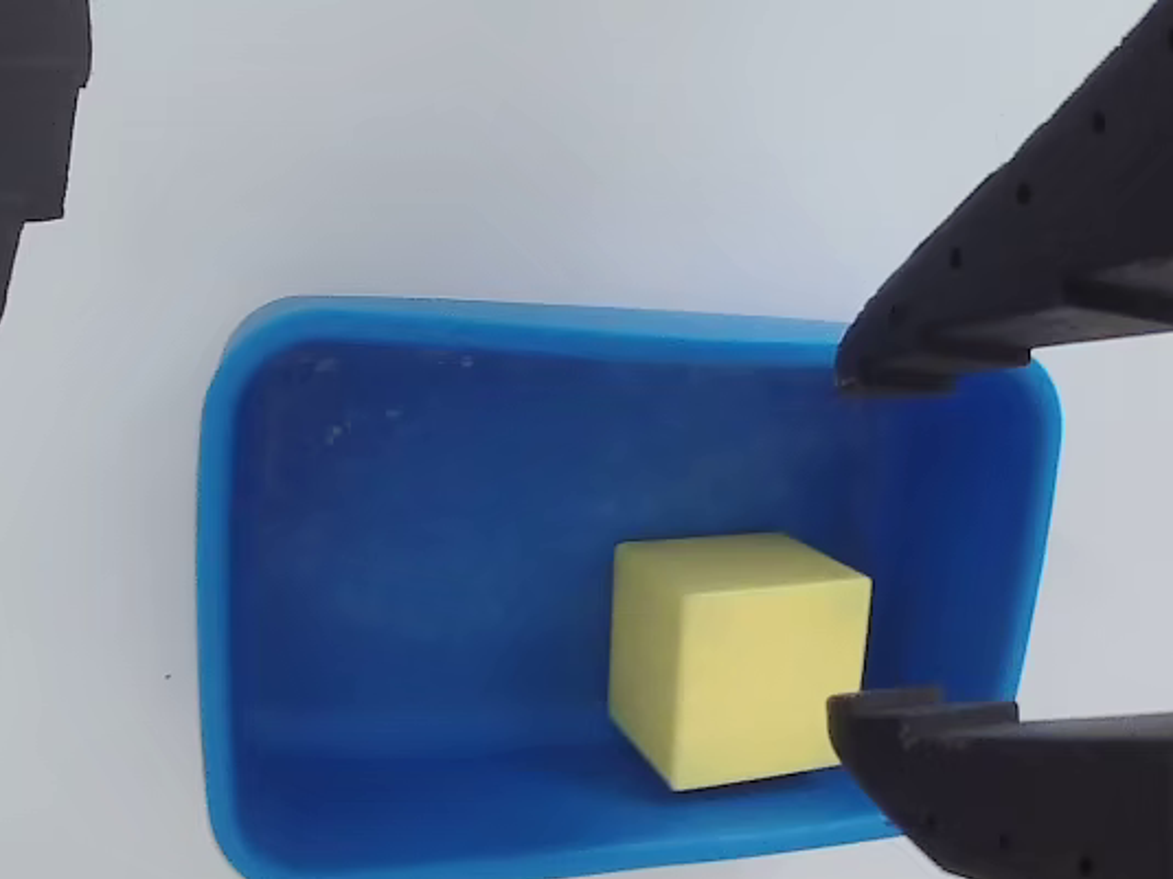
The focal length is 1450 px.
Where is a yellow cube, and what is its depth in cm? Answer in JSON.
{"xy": [737, 630], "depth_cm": 23.9}
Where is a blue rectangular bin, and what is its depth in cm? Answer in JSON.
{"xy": [430, 470], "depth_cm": 24.8}
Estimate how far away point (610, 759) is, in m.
0.27
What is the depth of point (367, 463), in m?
0.24
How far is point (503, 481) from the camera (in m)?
0.25
